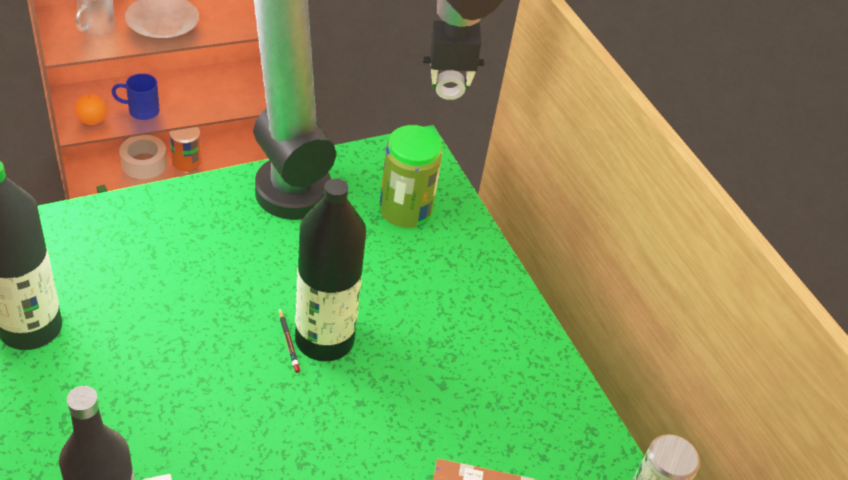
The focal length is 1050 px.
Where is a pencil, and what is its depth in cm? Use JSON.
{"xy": [289, 343], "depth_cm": 152.7}
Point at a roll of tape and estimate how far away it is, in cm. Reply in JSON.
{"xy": [450, 92], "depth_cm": 177.9}
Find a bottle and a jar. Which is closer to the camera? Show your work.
Bottle: at (329, 275), depth ≈ 138.3 cm
Jar: at (410, 176), depth ≈ 162.9 cm
Compare the depths: 138.3 < 162.9
Closer: bottle
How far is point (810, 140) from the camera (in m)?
3.085
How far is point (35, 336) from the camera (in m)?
1.461
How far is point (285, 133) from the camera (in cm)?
159.5
